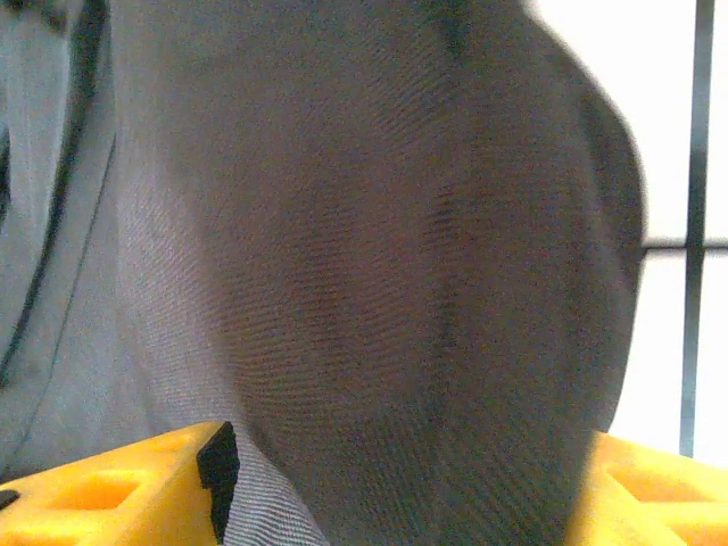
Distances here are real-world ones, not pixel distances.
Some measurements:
How much is the distance from the spot at (236, 454) to the spot at (217, 505)? Answer in a sentence.
Answer:
I get 1.2 cm.
Hey, which is nearer the camera, the spot at (718, 223) or the spot at (676, 490)? Tell me briefly.
Answer:
the spot at (676, 490)
I want to know how far the spot at (236, 454) is from the camera. Answer in a sentence.
Answer:
I'd say 9.5 cm.
Tell me the distance between the camera and the spot at (217, 505). Tell me briefly.
Answer:
Approximately 8.4 cm.
Report the depth value at the spot at (708, 224). Answer in a sentence.
Answer:
I'd estimate 11.8 cm.
Determine the distance from the spot at (708, 224) to the spot at (196, 453). Tell me briefly.
Answer:
About 13.4 cm apart.
Along the viewing direction, how far away is the spot at (598, 453)? Tell me briefly.
Answer:
Approximately 7.2 cm.
